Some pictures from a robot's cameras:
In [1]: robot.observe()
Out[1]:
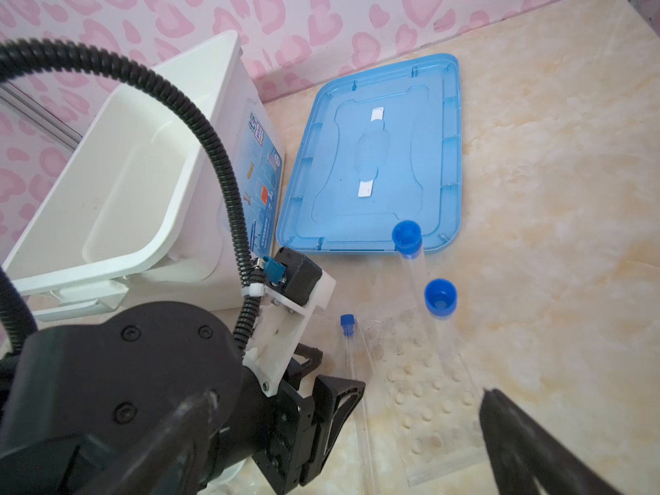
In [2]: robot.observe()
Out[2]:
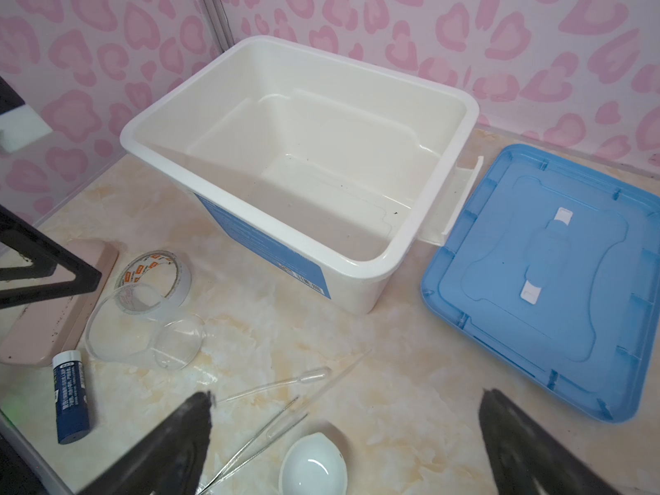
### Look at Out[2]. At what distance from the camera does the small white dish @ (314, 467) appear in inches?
10.9 inches.

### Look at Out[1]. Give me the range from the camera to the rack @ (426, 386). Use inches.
10.1 inches.

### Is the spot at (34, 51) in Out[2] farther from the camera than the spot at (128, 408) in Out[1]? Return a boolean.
True

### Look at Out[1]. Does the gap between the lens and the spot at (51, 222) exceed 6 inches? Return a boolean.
True

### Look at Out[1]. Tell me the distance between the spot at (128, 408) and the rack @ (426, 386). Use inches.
9.3 inches.

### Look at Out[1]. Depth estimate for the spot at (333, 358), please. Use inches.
11.9 inches.

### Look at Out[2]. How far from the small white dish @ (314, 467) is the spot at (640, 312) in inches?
16.3 inches.

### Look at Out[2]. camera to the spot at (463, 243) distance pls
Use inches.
15.1 inches.

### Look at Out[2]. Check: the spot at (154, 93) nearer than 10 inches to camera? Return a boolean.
False

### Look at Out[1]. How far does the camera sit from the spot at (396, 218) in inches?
13.6 inches.

